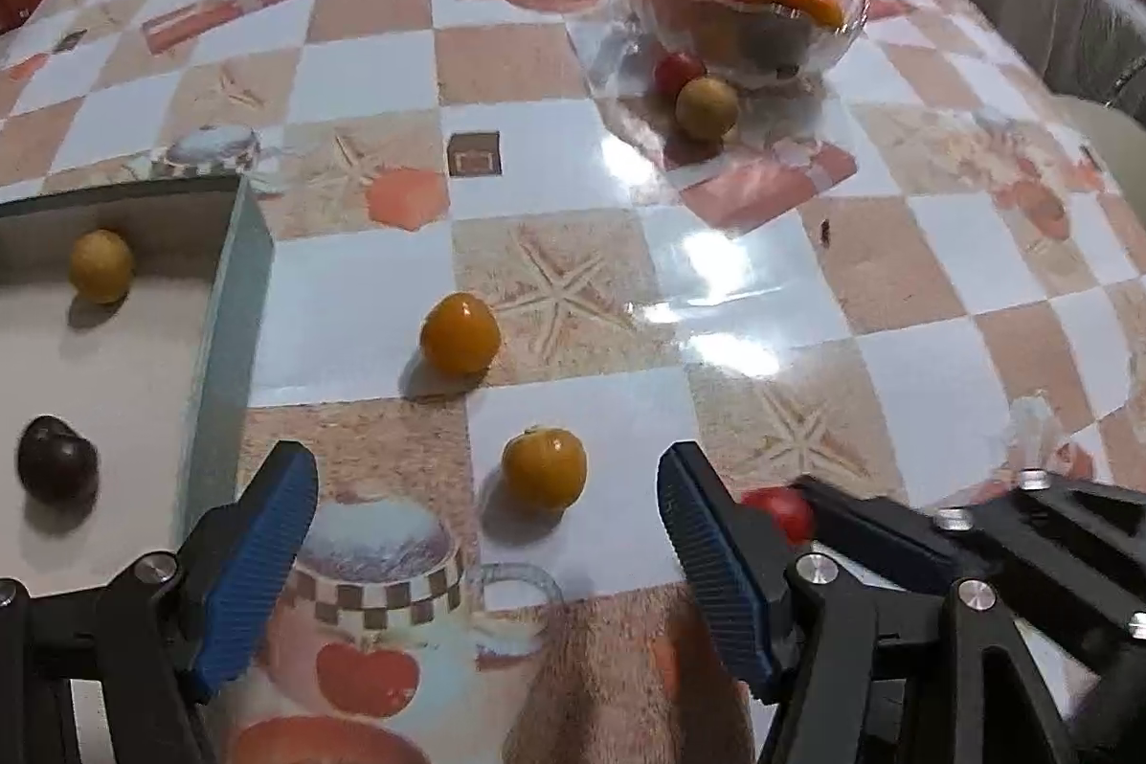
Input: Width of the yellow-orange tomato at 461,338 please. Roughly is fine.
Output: Approx. 22 millimeters.
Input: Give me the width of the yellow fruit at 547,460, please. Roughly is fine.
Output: Approx. 21 millimeters.
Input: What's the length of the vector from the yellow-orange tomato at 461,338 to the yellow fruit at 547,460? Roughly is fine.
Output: Approx. 41 millimeters.
